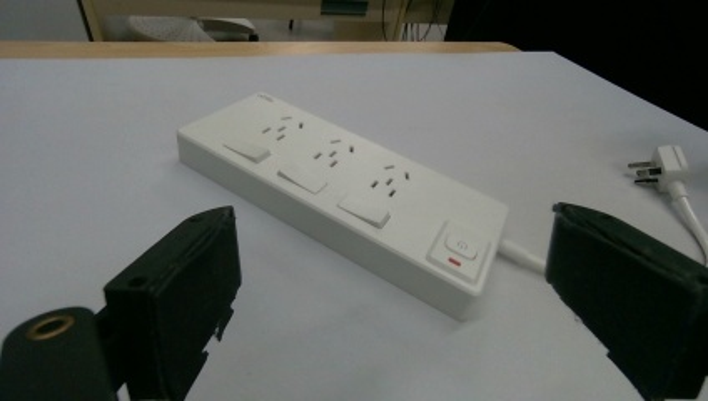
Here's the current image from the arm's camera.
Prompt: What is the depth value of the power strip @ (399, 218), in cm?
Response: Approx. 21.4 cm.

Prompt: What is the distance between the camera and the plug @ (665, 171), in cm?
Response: Approx. 31.8 cm.

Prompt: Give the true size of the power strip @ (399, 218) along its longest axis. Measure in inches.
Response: Approx. 8.3 in.

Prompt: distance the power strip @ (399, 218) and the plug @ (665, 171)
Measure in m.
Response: Approx. 0.272 m.

